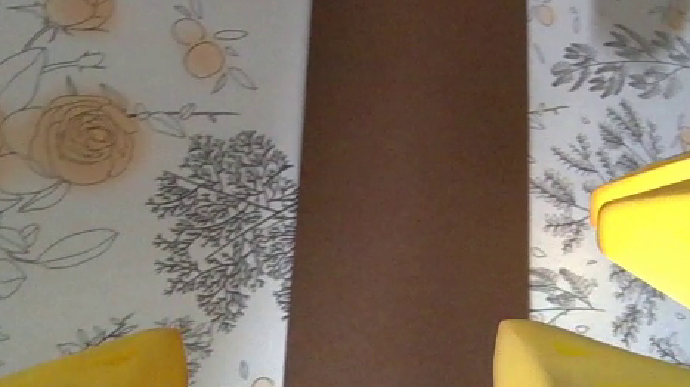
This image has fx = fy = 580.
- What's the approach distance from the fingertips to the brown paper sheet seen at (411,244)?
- About 9.7 centimeters.
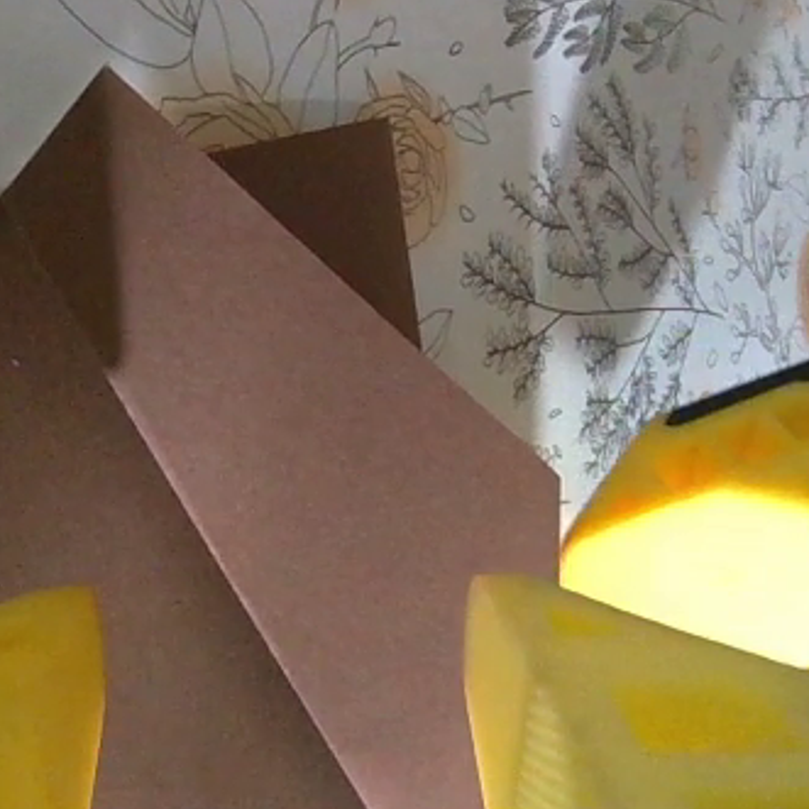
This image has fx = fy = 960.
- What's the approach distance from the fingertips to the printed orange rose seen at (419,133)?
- About 9.1 centimeters.
